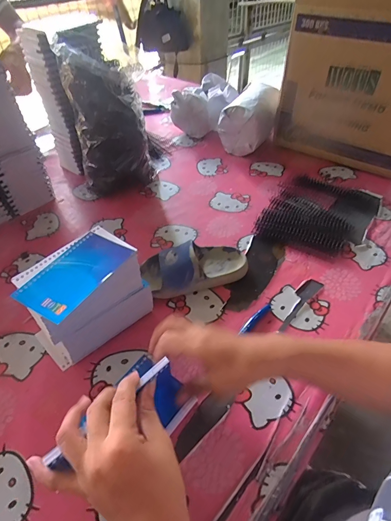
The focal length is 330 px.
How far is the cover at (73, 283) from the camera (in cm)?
40.0
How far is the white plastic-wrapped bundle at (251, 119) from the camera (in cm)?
83.7
